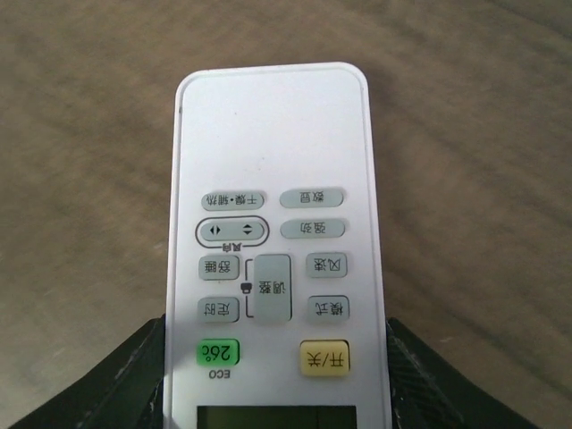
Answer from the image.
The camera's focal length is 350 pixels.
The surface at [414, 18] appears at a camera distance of 0.118m.
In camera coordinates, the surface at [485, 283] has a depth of 0.101m.
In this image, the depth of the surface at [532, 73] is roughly 0.114m.
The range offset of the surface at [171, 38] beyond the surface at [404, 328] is 0.037m.
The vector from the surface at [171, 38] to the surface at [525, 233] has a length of 0.130m.
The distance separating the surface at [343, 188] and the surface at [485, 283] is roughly 0.053m.
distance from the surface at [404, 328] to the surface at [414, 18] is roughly 0.102m
